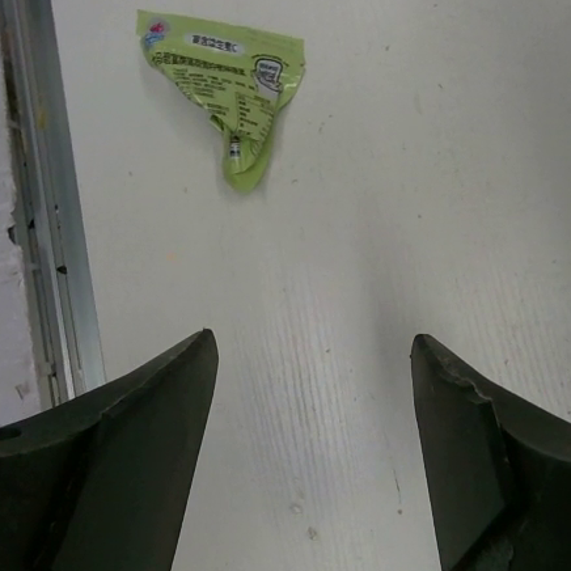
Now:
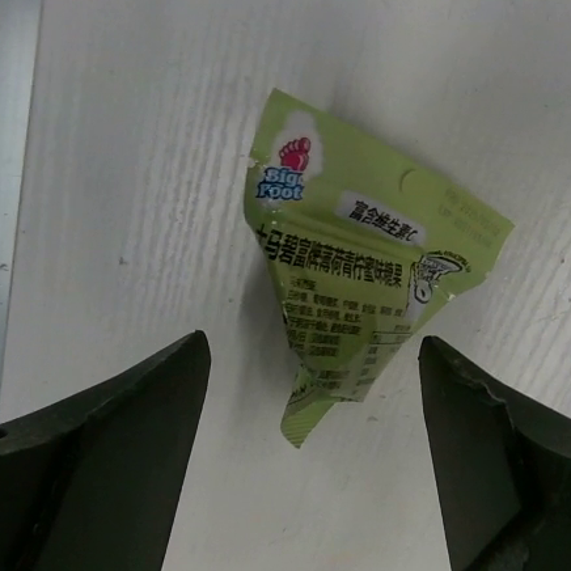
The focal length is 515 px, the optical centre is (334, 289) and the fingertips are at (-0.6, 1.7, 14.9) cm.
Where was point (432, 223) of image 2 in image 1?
[245, 42]
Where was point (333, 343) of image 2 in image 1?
[209, 92]
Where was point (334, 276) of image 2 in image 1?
[198, 67]
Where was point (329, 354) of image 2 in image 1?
[209, 97]
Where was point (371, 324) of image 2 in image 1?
[232, 88]
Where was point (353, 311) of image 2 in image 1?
[215, 80]
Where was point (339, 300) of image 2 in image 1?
[205, 75]
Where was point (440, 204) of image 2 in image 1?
[246, 35]
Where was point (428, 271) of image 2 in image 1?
[268, 77]
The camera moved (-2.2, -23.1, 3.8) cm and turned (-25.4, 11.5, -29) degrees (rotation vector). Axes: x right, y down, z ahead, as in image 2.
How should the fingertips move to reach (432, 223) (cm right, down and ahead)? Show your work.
Match in image 1: (245, 42)
Lens distortion: small
Without the rotation = (245, 42) rotated by (25.4, -11.5, 29) degrees = (348, -413)
Disparity in y = -413 - 223 = -636 px
Pixels from centre = -413 - 289 = -702 px
Depth = (focal length × move down - pixels from centre × move ahead) / disparity = (515 × (-23.1) - (-702) × 3.8) / (-636) = (-11896.5 - (-2667.6)) / (-636) = -9228.9 / (-636) = 14.5 cm
Right of the camera = (x - centre x) × depth / focal length = (432 - 334) × 14.5 / 515 = 2.8 cm
Down from the camera = (y - centre y) × depth / focal length = (223 - 289) × 14.5 / 515 = -1.9 cm
From the fingertips = (right, down, depth) - fingertips = (2.8, -1.9, 14.5) - (-0.6, 1.7, 14.9) = (3.4, -3.6, -0.4) cm
Between the fingers? no
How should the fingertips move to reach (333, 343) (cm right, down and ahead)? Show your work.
Match in image 1: (209, 92)
Lens distortion: small
Without the rotation = (209, 92) rotated by (25.4, -11.5, 29) degrees = (265, -363)
Disparity in y = -363 - 343 = -706 px
Pixels from centre = -363 - 289 = -652 px
Depth = (focal length × move down - pixels from centre × move ahead) / disparity = (515 × (-23.1) - (-652) × 3.8) / (-706) = (-11896.5 - (-2477.6)) / (-706) = -9418.9 / (-706) = 13.3 cm
Right of the camera = (x - centre x) × depth / focal length = (333 - 334) × 13.3 / 515 = 0.0 cm
Down from the camera = (y - centre y) × depth / focal length = (343 - 289) × 13.3 / 515 = 1.4 cm
From the fingertips = (right, down, depth) - fingertips = (0.0, 1.4, 13.3) - (-0.6, 1.7, 14.9) = (0.6, -0.3, -1.6) cm
Between the fingers? maybe
